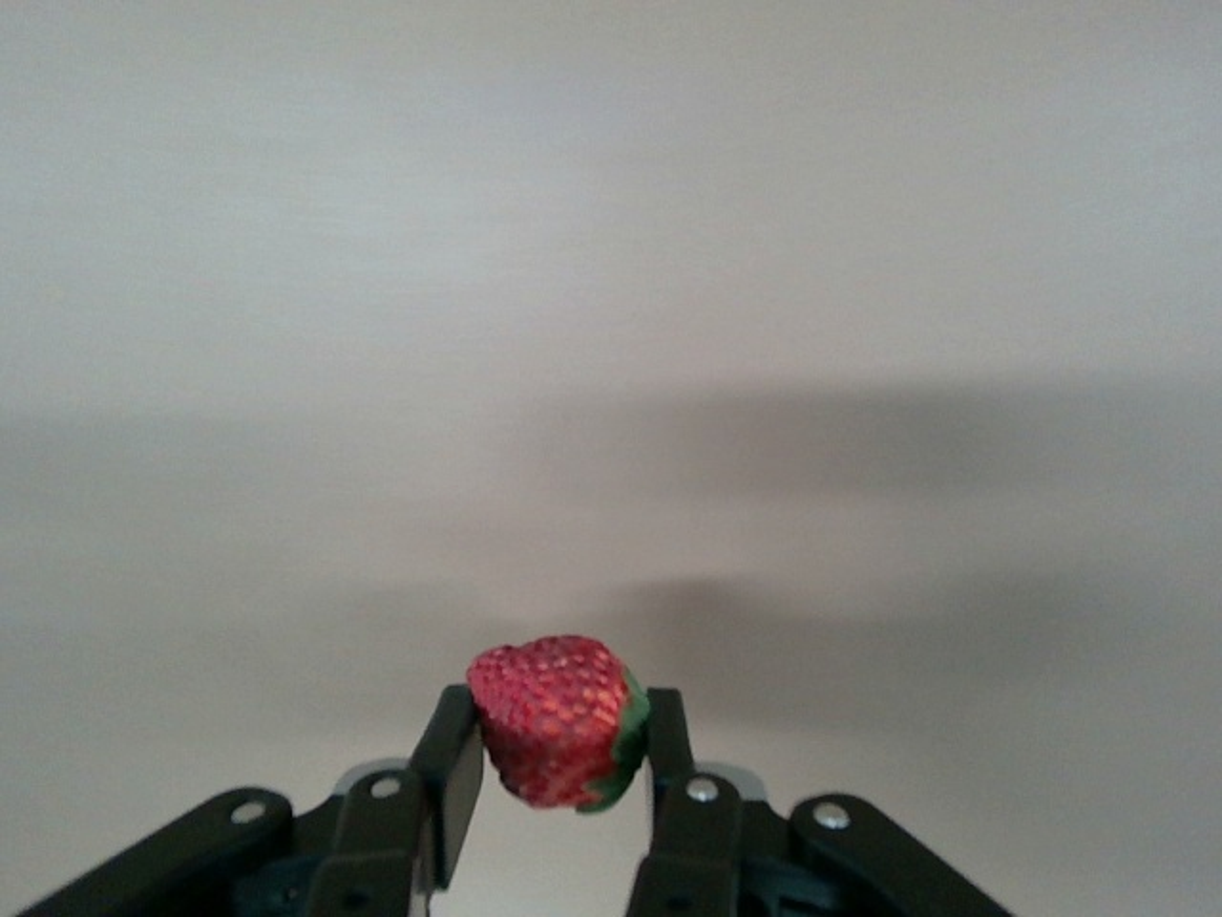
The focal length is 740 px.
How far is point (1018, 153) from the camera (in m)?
0.20
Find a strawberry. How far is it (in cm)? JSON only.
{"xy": [562, 707], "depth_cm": 13.9}
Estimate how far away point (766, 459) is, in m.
0.22
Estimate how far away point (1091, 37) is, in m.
0.19
